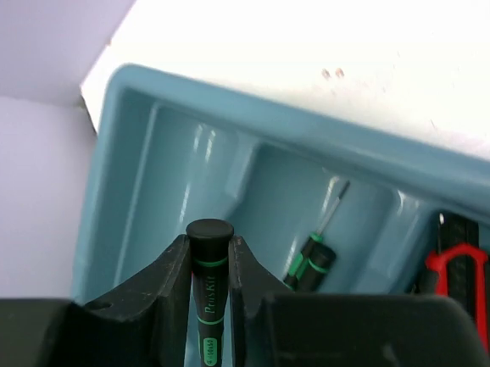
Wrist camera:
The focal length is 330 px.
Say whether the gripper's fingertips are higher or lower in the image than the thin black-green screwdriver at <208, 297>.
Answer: higher
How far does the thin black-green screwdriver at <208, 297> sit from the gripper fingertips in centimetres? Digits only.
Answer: 2.3
